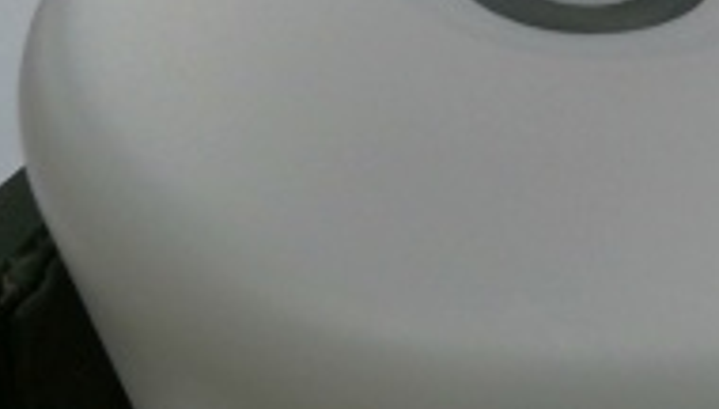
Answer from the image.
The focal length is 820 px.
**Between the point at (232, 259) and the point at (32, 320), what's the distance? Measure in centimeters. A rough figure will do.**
3

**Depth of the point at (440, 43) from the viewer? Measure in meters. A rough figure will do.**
0.06

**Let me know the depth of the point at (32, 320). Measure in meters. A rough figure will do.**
0.08

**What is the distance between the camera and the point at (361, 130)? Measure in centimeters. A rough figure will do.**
6

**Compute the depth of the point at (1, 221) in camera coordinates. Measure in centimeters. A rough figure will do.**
9

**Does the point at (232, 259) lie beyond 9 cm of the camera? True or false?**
false

